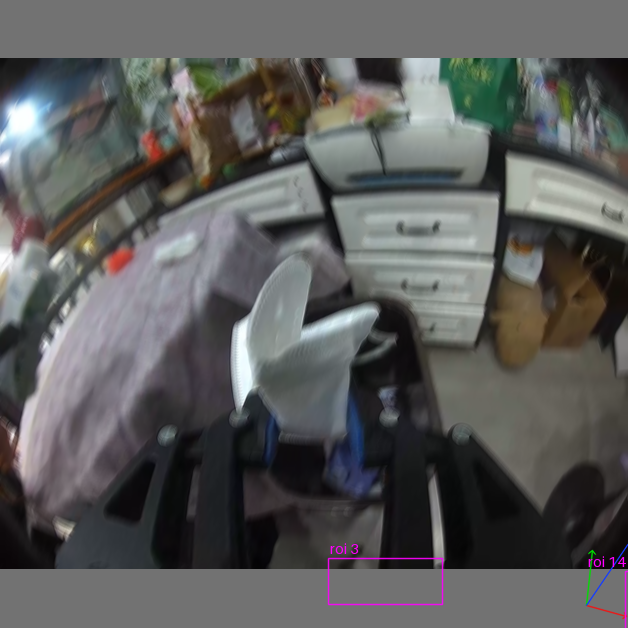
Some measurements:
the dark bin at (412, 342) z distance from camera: 0.307 m
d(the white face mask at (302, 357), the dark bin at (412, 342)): 0.258 m
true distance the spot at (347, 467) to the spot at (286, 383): 0.403 m
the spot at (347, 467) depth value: 0.386 m
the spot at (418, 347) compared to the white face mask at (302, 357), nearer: the white face mask at (302, 357)
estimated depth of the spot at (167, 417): 0.157 m
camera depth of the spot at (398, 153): 0.388 m
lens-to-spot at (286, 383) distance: 0.088 m
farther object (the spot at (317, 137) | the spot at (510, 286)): the spot at (510, 286)
